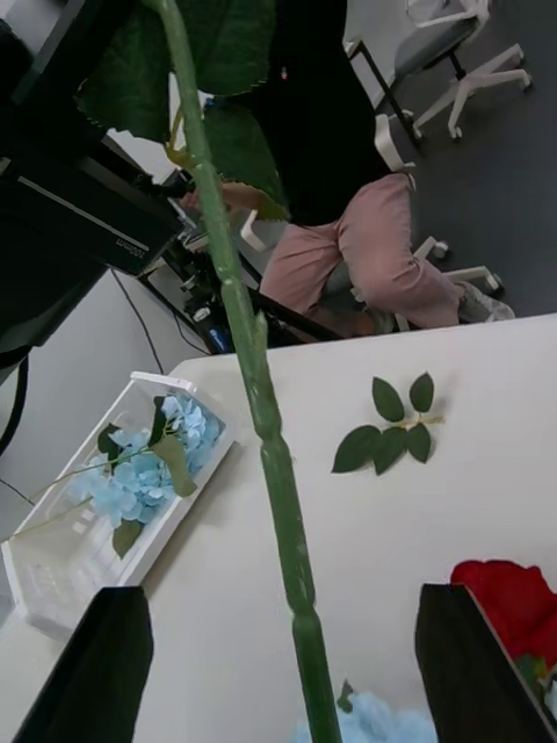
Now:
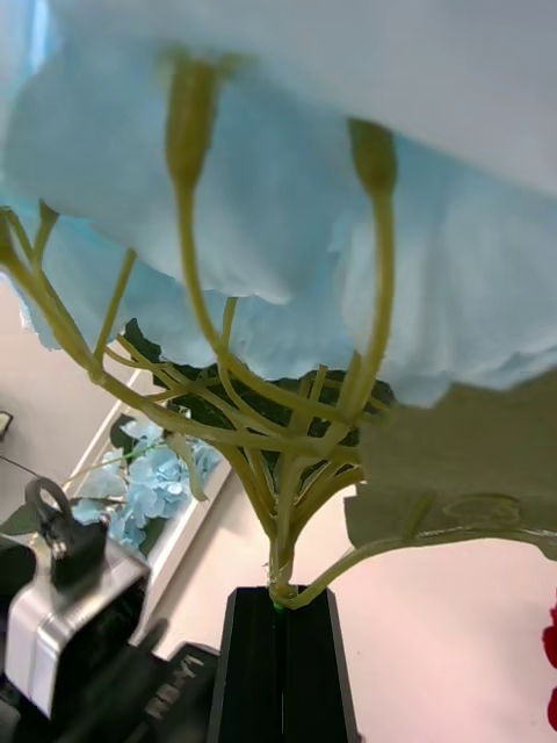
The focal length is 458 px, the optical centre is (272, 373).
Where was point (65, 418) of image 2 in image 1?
[44, 431]
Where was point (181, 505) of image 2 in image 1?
[160, 509]
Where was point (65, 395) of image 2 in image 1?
[47, 408]
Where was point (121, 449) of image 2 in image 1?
[106, 455]
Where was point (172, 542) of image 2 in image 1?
[148, 541]
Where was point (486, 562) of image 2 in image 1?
[422, 558]
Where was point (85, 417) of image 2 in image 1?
[64, 432]
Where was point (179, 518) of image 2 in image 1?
[156, 522]
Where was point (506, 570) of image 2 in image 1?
[437, 564]
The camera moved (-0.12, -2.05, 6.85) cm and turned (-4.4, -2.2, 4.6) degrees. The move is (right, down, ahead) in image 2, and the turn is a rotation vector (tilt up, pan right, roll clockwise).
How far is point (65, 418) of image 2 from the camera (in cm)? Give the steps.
In image 1: (44, 431)
Lens distortion: small
Corrected for the turn = (44, 431) rotated by (4.4, 2.2, -4.6) degrees = (71, 412)
Shift in x = 71 - 65 = 6 px, too small to triangulate
Depth ≈ 215.8 cm
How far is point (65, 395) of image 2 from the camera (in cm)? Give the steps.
In image 1: (47, 408)
Lens distortion: small
Corrected for the turn = (47, 408) rotated by (4.4, 2.2, -4.6) degrees = (71, 389)
Shift in x = 71 - 65 = 6 px, too small to triangulate
Depth ≈ 216.1 cm
